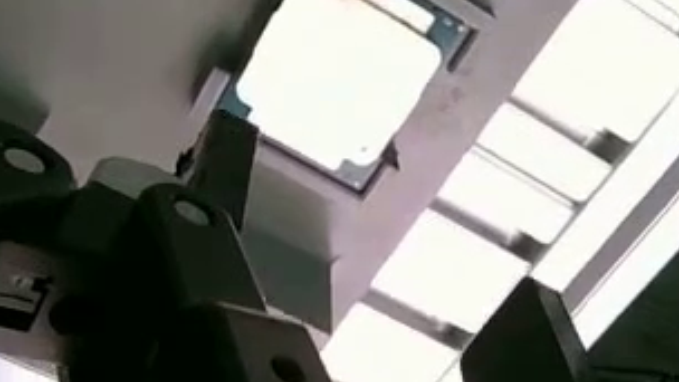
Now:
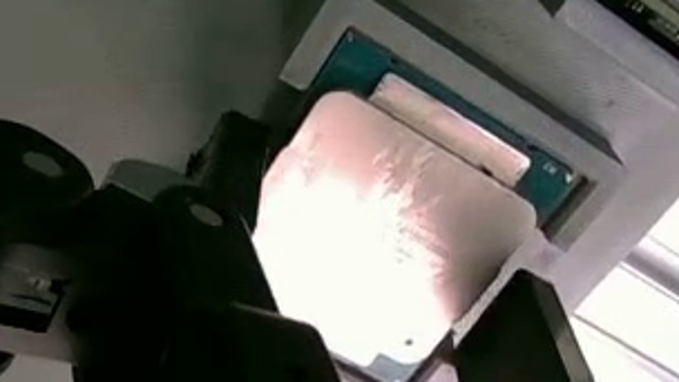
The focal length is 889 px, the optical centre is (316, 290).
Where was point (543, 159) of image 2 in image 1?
[443, 16]
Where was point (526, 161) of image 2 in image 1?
[431, 17]
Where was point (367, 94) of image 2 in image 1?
out of view
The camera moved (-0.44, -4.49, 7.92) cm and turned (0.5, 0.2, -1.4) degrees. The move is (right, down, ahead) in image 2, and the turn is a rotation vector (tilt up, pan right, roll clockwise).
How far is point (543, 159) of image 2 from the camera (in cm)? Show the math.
In image 1: (443, 16)
Lens distortion: small
With the camera's turn undone = (443, 16) rotated by (-0.5, -0.2, 1.4) degrees = (446, 28)
Shift in y = 28 - 159 = -131 px
Pixels from centre = 28 - 290 = -262 px
Depth = (focal length × move down - pixels from centre × move ahead) / shift = (889 × (-4.49) - (-262) × 7.92) / (-131) = (-3991.61 - (-2075.04)) / (-131) = -1916.57 / (-131) = 14.6 cm
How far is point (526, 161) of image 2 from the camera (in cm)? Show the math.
In image 1: (431, 17)
Lens distortion: small
With the camera's turn undone = (431, 17) rotated by (-0.5, -0.2, 1.4) degrees = (434, 28)
Shift in y = 28 - 161 = -133 px
Pixels from centre = 28 - 290 = -262 px
Depth = (focal length × move down - pixels from centre × move ahead) / shift = (889 × (-4.49) - (-262) × 7.92) / (-133) = (-3991.61 - (-2075.04)) / (-133) = -1916.57 / (-133) = 14.4 cm
